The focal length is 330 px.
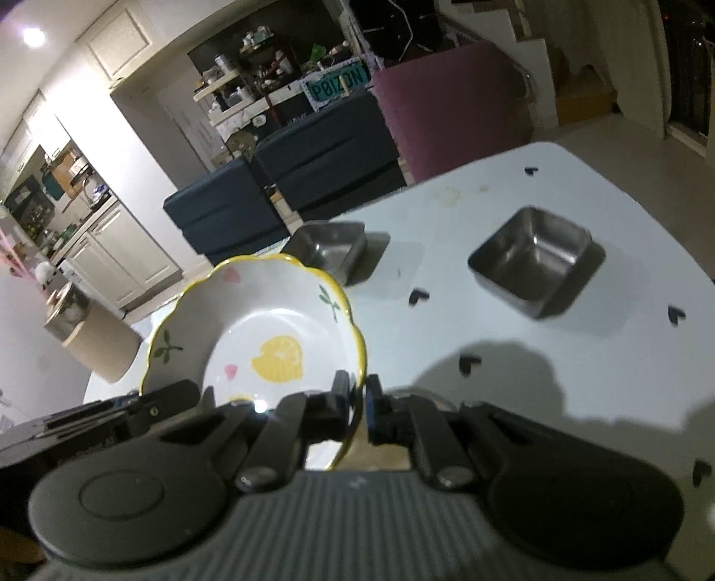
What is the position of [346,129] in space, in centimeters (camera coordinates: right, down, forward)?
(-2.9, -50.7, 86.6)

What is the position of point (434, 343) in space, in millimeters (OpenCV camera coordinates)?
(85, 42, 359)

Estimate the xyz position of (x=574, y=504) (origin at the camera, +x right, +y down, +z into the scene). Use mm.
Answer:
(38, 35, 41)

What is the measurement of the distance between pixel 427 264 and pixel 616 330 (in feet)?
0.840

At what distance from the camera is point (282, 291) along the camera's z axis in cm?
18.9

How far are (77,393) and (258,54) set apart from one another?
195.3 centimetres

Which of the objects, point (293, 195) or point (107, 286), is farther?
point (107, 286)

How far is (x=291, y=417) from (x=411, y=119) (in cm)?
177.7

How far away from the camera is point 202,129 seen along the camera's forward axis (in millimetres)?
1970

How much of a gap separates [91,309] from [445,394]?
66.7 cm

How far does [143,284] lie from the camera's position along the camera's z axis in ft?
7.715

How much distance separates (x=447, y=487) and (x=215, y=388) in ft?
0.573

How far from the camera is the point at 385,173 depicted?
99.1cm

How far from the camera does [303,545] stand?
0.040 m

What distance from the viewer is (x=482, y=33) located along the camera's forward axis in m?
1.330

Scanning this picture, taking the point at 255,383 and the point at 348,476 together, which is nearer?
the point at 348,476

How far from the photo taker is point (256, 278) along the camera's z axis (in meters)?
0.191

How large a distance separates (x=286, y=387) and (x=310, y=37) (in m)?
2.232

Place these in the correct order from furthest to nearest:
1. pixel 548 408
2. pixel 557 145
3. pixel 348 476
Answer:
1. pixel 557 145
2. pixel 548 408
3. pixel 348 476

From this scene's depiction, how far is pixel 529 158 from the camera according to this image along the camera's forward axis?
1.620 feet

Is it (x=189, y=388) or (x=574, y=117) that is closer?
(x=189, y=388)

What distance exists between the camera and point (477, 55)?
4.329 ft

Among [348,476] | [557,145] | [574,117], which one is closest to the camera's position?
[348,476]
